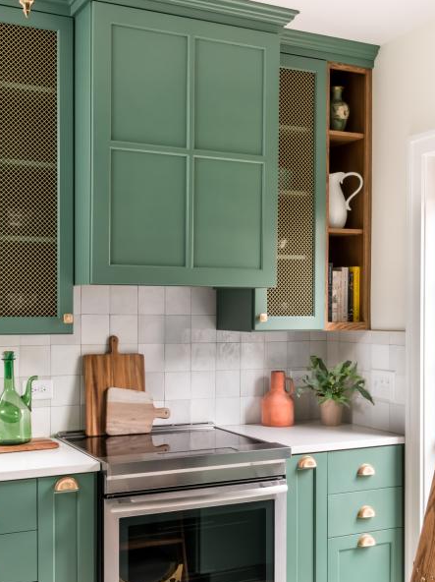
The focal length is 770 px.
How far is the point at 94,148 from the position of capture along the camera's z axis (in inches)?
110

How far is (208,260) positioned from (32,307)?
2.26 feet

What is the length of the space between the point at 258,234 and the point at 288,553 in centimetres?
128

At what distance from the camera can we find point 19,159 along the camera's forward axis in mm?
2873

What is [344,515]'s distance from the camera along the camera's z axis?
3.14 m

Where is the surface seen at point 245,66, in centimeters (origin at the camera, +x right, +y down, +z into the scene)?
(11, -89, 307)

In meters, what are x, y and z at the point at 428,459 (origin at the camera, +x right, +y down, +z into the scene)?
(0.89, 0.71, 3.22)

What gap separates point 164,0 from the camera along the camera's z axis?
2.87 metres

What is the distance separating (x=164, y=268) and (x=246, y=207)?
1.45 feet

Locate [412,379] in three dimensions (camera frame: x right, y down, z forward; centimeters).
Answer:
(84, 38, 327)

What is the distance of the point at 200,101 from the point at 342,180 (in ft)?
2.91

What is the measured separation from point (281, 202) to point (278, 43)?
0.65 metres

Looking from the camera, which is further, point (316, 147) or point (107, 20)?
point (316, 147)

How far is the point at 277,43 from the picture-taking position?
3.13 meters

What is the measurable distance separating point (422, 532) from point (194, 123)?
1.73 meters

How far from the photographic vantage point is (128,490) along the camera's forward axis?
2652 millimetres

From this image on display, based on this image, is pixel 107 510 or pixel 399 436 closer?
pixel 107 510

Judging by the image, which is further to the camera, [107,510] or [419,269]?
[419,269]

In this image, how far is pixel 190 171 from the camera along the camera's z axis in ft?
9.66

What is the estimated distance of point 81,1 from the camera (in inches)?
110

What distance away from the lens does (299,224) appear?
3380 millimetres
